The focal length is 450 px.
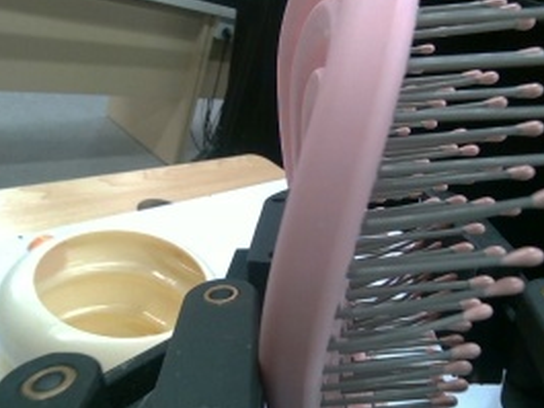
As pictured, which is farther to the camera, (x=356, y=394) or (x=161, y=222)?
(x=161, y=222)

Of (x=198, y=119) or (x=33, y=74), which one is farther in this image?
(x=198, y=119)

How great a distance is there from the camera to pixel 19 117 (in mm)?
2016

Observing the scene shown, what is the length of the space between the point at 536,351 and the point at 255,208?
46.8cm

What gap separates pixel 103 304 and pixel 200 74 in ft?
5.680

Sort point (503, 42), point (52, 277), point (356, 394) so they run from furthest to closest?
point (503, 42) → point (52, 277) → point (356, 394)

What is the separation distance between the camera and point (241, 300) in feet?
0.252

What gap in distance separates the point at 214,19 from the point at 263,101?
524 millimetres

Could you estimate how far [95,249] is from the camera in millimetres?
247

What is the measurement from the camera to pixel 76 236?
23.6cm

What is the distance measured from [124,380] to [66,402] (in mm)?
15

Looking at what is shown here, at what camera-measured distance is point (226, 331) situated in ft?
0.224

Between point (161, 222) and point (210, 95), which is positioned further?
point (210, 95)

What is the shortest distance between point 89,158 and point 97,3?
2.061ft

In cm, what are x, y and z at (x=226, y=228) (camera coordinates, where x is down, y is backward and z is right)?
(2.6, -47.2, -4.6)

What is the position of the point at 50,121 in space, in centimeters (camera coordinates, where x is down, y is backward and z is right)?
(-35.9, -207.4, -96.6)

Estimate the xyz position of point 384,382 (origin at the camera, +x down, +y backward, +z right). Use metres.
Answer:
(0.034, -0.082, 0.022)

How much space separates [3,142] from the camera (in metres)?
1.806

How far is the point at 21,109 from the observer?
82.50 inches

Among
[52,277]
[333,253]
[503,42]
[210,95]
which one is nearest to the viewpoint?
[333,253]

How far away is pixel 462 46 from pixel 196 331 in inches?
48.45

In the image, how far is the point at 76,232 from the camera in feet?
0.778

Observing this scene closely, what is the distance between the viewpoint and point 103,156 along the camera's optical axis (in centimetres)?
193.3
